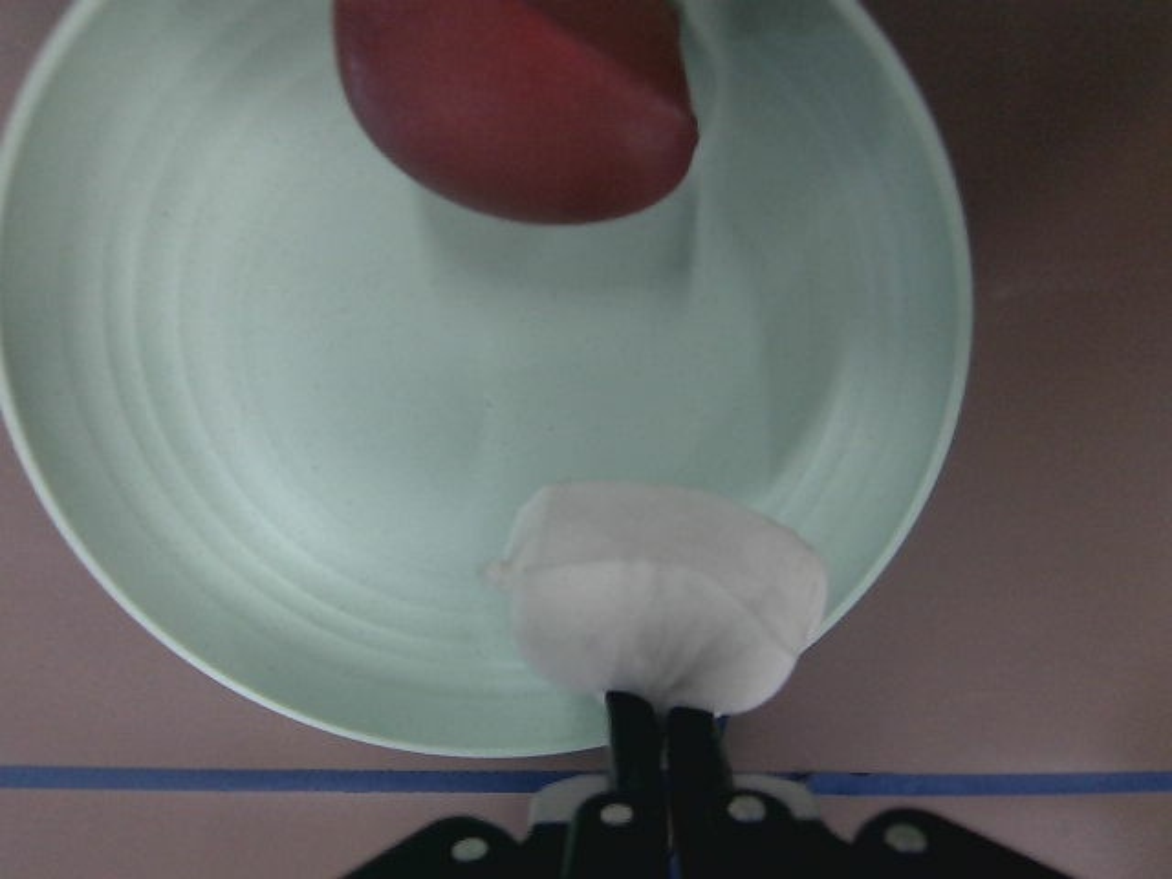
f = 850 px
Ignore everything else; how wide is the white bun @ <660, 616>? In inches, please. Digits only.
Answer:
1.6
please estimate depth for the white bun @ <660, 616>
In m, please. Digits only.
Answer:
0.155
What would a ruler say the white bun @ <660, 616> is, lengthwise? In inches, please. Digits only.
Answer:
2.6
